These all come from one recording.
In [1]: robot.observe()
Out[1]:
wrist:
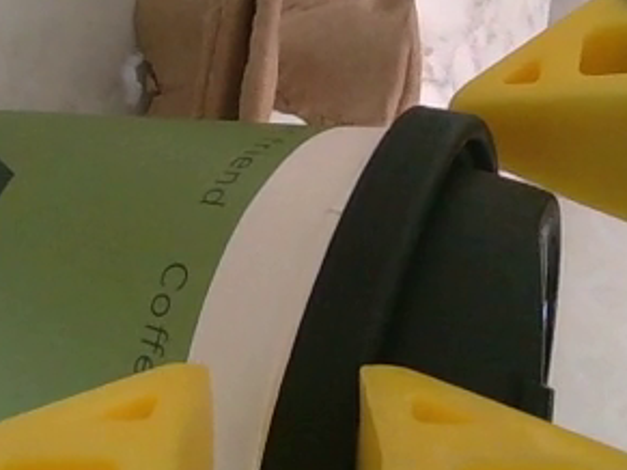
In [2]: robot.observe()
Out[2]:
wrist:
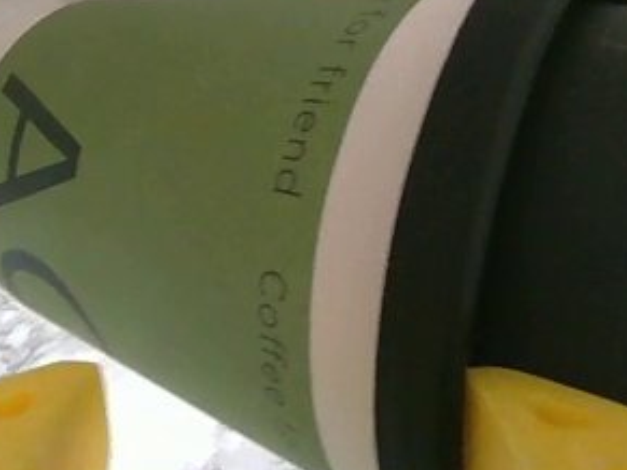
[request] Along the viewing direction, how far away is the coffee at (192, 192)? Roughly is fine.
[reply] I'd say 11 centimeters.
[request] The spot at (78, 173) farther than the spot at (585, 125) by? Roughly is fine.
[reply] Approximately 3 centimeters.
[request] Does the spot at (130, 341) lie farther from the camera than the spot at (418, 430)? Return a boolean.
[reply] True
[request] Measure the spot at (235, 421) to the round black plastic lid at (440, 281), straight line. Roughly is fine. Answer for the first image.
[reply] Roughly 3 centimeters in a straight line.
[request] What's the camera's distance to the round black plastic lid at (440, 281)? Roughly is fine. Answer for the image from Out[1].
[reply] Estimated at 10 centimeters.
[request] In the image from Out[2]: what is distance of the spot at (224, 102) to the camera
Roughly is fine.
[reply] Around 11 centimeters.
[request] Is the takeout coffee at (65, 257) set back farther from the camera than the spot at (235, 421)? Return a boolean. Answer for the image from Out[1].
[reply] True
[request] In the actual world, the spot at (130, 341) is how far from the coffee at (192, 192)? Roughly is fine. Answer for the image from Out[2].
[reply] I'd say 3 centimeters.
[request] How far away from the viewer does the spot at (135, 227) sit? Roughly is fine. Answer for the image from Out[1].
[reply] Approximately 12 centimeters.
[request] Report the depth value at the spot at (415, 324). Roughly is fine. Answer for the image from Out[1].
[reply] About 10 centimeters.
